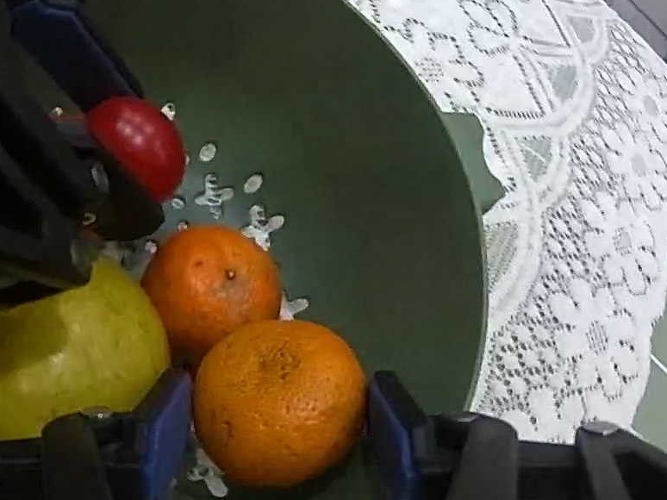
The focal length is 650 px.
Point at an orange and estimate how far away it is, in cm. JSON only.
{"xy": [278, 390], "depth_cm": 13.7}
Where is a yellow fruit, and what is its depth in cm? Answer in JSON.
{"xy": [86, 346], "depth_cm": 14.5}
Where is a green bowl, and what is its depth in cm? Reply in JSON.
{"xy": [278, 82], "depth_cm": 21.4}
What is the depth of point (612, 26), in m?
0.41
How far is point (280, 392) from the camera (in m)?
0.14
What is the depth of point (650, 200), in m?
0.35
